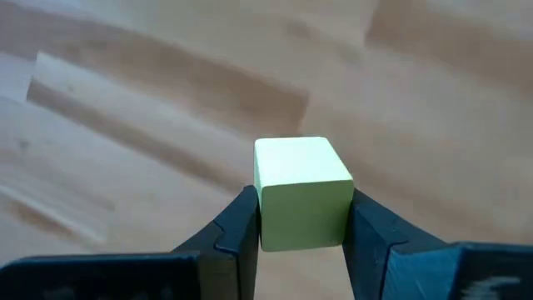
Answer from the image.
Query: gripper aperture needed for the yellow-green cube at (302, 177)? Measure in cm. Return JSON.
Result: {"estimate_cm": 2.8}
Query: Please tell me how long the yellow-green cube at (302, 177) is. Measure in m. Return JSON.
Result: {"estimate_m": 0.041}
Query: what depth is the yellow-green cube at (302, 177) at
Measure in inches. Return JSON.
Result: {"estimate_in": 3.2}
